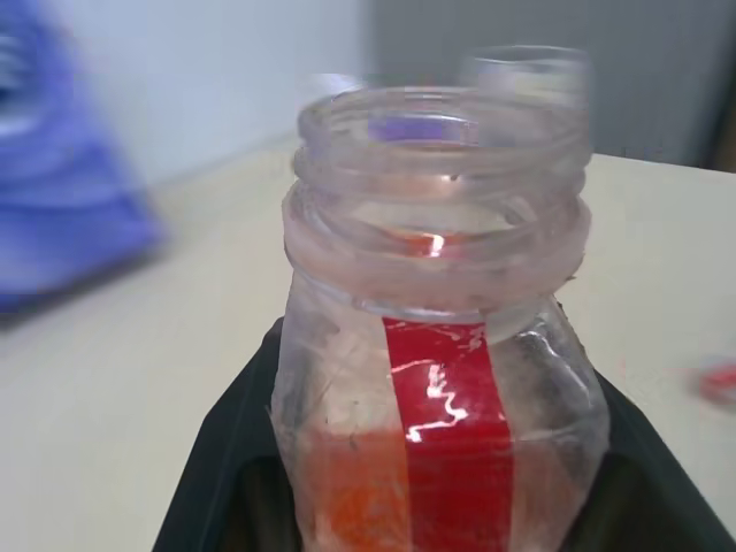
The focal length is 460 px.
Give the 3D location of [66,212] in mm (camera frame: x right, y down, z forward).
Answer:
(-251, -57, 376)

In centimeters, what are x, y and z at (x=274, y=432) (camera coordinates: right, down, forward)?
(-1.3, 2.1, 6.2)

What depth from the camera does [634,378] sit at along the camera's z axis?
0.906ft

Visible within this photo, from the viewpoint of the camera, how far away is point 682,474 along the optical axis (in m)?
0.066

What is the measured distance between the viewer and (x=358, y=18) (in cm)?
82.1

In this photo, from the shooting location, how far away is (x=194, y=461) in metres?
0.061

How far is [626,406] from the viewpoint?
0.244 feet

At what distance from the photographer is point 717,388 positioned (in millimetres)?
266

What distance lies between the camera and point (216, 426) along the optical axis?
65mm

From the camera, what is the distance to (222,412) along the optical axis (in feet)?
0.223

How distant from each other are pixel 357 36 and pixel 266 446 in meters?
0.911

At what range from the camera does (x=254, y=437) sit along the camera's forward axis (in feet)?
0.205

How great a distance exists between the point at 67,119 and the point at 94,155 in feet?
0.116

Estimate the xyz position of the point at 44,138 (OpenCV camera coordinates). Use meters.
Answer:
(-0.267, -0.117, 0.372)
